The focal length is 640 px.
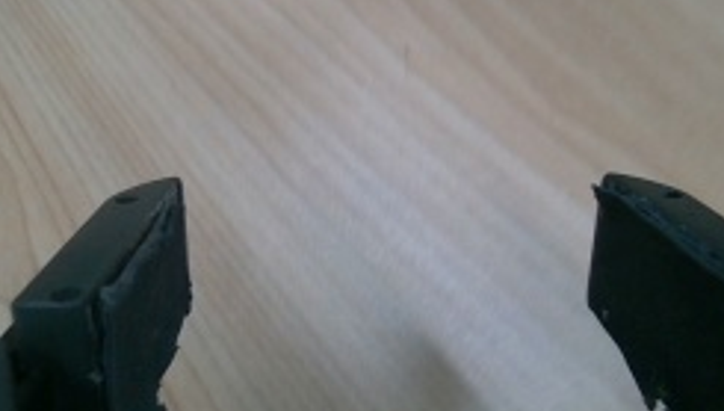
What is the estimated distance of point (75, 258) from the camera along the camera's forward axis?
0.07m

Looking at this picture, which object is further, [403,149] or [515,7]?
[515,7]

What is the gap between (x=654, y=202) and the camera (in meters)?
0.09

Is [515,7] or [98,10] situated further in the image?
[515,7]

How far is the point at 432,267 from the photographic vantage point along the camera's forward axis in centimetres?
14.2

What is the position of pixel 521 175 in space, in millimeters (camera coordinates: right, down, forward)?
(38, -7, 155)

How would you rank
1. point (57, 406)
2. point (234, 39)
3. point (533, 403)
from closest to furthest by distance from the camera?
point (57, 406), point (533, 403), point (234, 39)

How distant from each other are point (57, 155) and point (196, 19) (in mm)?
47

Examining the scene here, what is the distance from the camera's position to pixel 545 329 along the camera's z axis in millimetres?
141

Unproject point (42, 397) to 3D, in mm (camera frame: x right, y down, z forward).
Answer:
(-32, 19, 64)

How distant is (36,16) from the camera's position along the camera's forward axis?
148 mm

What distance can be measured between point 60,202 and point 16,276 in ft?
0.06

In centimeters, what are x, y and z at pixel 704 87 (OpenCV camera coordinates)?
(9.2, -3.2, 17.5)

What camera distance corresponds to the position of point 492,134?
0.517ft

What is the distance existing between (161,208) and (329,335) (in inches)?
2.22

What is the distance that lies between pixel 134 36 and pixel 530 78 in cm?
10.0

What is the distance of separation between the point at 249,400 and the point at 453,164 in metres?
0.07

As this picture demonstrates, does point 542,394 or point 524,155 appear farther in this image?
point 524,155

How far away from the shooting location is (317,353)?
5.14 inches

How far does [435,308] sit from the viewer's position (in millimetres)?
139

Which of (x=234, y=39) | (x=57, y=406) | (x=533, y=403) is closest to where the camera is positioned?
(x=57, y=406)

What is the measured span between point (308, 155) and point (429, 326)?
0.152 ft

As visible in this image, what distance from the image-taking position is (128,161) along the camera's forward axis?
0.454ft
